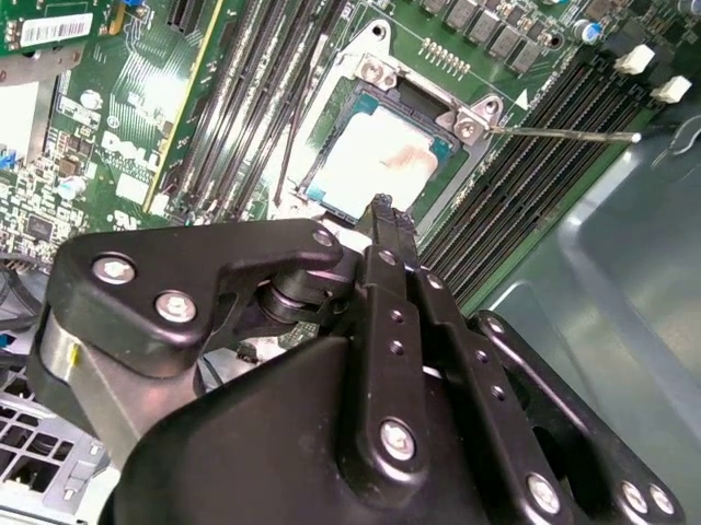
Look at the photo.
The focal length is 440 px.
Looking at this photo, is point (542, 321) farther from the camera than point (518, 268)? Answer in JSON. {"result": false}
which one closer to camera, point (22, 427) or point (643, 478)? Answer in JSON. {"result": "point (643, 478)"}
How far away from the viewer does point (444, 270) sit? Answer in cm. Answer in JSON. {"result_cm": 22.5}
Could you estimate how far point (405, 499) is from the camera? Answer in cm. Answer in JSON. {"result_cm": 6.0}
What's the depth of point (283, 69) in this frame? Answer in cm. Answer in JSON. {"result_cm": 17.4}
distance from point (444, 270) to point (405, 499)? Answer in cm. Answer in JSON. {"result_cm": 17.2}
